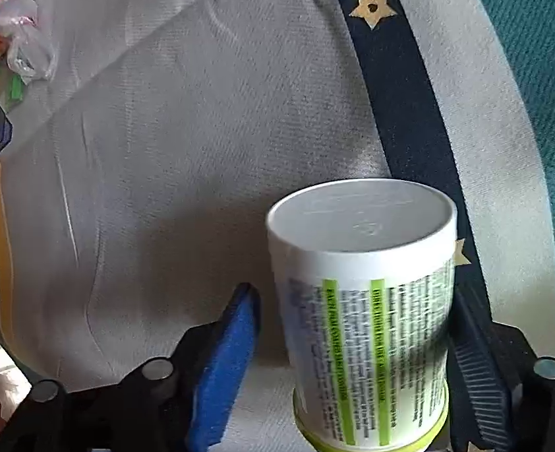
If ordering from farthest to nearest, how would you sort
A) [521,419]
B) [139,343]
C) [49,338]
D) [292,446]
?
[49,338] → [139,343] → [292,446] → [521,419]

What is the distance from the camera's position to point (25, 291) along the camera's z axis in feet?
0.867

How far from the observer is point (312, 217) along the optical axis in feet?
0.337

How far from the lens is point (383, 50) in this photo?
12.3cm

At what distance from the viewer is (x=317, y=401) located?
0.348ft

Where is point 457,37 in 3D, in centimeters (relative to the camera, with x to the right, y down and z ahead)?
(5.6, -6.0, 11.0)

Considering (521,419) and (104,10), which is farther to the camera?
(104,10)

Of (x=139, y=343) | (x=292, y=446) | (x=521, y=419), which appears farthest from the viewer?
(x=139, y=343)

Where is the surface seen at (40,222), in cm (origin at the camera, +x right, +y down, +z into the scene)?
(-16.4, 0.2, 24.4)

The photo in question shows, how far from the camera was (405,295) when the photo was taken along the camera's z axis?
0.088 m

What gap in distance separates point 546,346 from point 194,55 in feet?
0.580

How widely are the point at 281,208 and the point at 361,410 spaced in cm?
5.9

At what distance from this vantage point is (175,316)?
177mm

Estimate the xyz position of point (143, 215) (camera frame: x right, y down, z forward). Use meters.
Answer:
(-0.064, -0.004, 0.185)

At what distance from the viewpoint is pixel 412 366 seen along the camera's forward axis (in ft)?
0.312

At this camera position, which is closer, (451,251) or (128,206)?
(451,251)

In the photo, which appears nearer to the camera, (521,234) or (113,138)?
(521,234)

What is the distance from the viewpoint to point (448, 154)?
114 mm

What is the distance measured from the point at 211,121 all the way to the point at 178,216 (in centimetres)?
4.3

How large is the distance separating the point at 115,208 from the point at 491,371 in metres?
0.181

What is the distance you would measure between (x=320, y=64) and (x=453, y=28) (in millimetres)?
48

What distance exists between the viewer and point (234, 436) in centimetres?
17.4
